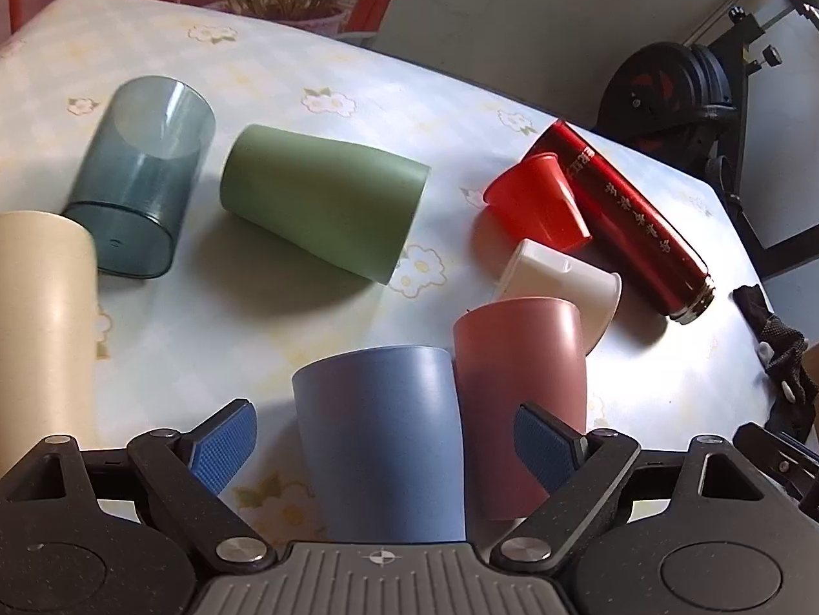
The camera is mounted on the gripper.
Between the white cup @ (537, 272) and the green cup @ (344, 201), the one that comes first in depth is the green cup.
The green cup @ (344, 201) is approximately 6 cm in width.
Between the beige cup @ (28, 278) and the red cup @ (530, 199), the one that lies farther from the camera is the red cup.
